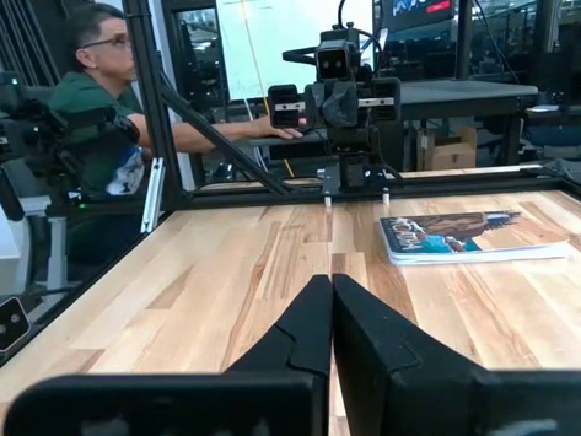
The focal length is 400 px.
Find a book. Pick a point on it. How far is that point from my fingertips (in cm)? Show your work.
Where the fingertips would meet: pixel (335, 288), depth ≈ 10.9 cm
Book: pixel (475, 237), depth ≈ 53.9 cm
Ahead = object depth - fingertip depth = 53.9 - 10.9 = 43.0 cm
Right of the fingertips ≈ 23.2 cm
Down from the fingertips ≈ 0.4 cm
Total distance = √(ahead² + right² + down²) = √(43.0² + 23.2² + 0.4²) = 48.9 cm
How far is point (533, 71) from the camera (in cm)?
252.8
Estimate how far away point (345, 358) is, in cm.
8.5
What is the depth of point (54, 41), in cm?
250.4
